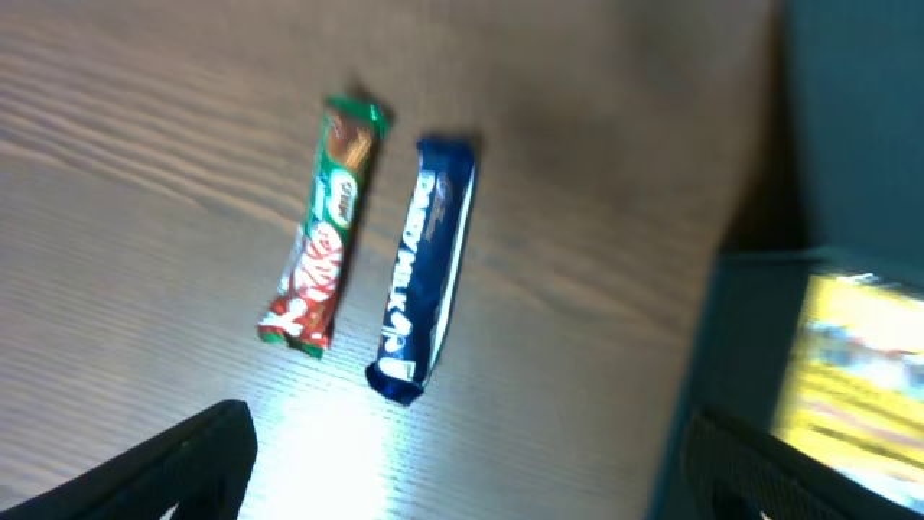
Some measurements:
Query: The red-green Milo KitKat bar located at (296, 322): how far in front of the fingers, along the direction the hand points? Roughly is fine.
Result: 14 cm
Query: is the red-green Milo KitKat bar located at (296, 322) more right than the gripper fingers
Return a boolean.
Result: false
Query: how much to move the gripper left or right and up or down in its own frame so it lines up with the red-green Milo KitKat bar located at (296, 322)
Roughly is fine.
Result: left by 9 cm and down by 7 cm
